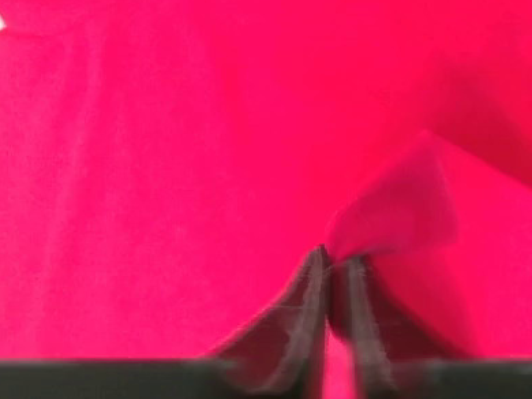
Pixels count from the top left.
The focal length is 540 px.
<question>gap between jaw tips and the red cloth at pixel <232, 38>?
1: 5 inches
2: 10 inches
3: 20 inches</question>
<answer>1</answer>
